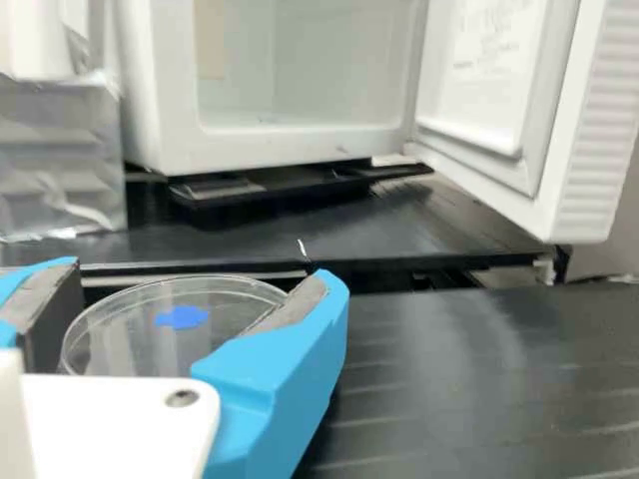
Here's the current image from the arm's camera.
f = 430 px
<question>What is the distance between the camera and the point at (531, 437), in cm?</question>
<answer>14.0cm.</answer>
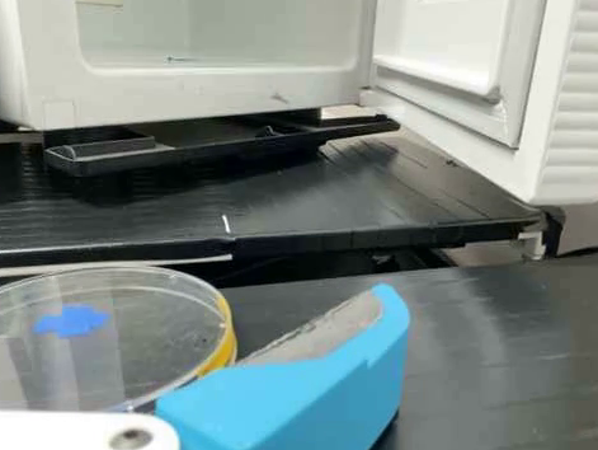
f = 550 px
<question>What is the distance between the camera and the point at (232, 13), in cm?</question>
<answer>63.0cm.</answer>
